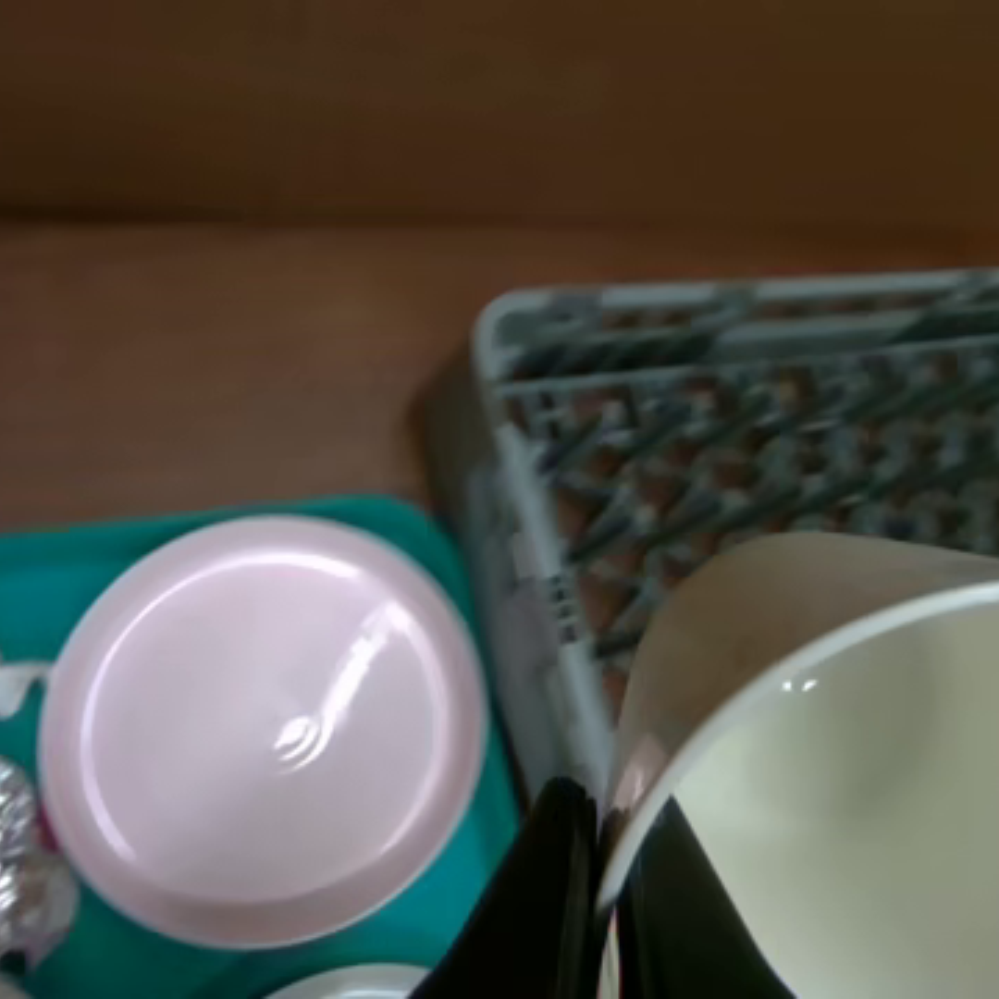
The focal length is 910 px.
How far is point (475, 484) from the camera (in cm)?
43.4
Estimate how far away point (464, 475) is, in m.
0.44
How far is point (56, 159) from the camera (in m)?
0.42
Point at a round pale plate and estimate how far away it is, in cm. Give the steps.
Position in the image: (265, 706)
Opposite edges: (40, 732), (481, 732)
Size in the image = 481 - 40 = 441 px
Actual size ≈ 18.5 cm
Depth = focal length × actual size / size in the image = 910 × 18.5 / 441 = 38.2 cm
